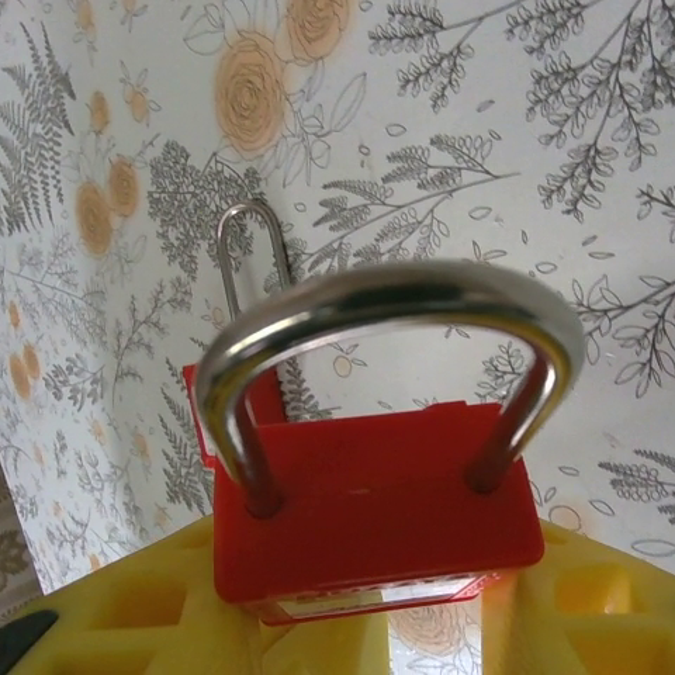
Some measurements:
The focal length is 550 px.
(1) If you index the photo as a matrix with rows counted from the top, does the silver shackle at [388, 303] sit in a later row than the red padlock at [381, 513]?
Solution: no
(2) Trimming the image upward from its lower edge, which of the red padlock at [381, 513] or the silver shackle at [388, 303] is the first to be trimmed off?
Solution: the red padlock
